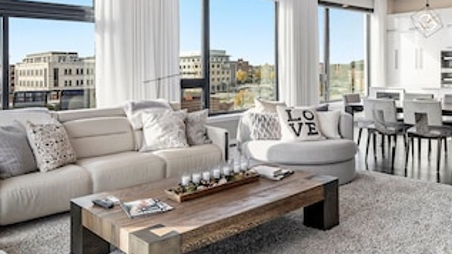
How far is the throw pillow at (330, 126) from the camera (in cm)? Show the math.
Edges: (329, 110), (329, 138)
Actual span ≈ 32.3 cm
Span in pixels = 138 - 110 = 28 px
Focal length ≈ 450 px
Distance from the camera = focal length · actual span / span in pixels = 450 · 32.3 / 28 = 519.1 cm
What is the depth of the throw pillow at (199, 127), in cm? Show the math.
Edges: (195, 111), (199, 145)
Actual span ≈ 37.7 cm
Span in pixels = √((199 - 195)² + (145 - 111)²) = 34 px
Distance from the camera = focal length · actual span / span in pixels = 450 · 37.7 / 34 = 499.0 cm
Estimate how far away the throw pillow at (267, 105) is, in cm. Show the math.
Edges: (254, 100), (285, 106)
Actual span ≈ 37.2 cm
Span in pixels = √((285 - 254)² + (106 - 100)²) = 32 px
Distance from the camera = focal length · actual span / span in pixels = 450 · 37.2 / 32 = 523.1 cm
